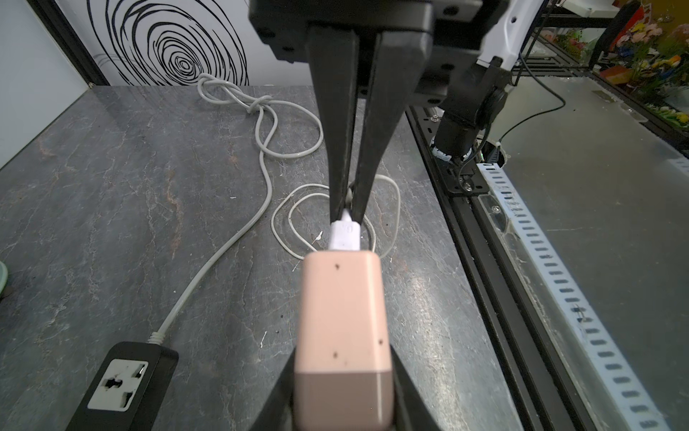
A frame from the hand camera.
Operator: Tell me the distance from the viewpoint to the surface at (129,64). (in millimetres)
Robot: 581 millimetres.
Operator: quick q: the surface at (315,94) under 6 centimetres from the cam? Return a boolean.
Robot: False
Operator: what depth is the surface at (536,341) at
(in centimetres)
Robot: 26.8 centimetres.
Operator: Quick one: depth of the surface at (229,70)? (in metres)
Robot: 0.601 metres.
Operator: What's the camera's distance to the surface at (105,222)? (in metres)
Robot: 0.339 metres.
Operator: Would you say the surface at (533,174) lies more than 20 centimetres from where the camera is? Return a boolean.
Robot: True
